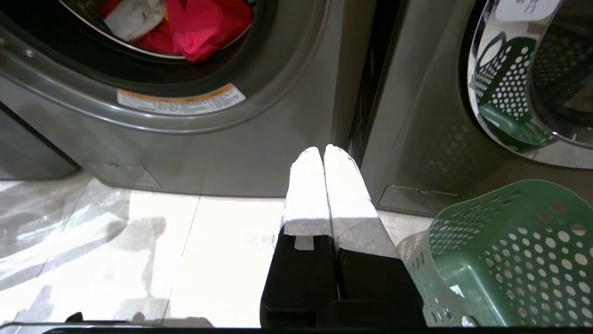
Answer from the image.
depth to point (66, 117) (millimeters):
557
point (171, 318) distance from lens (millimeters):
655
point (18, 151) distance from lens (millimeters):
747
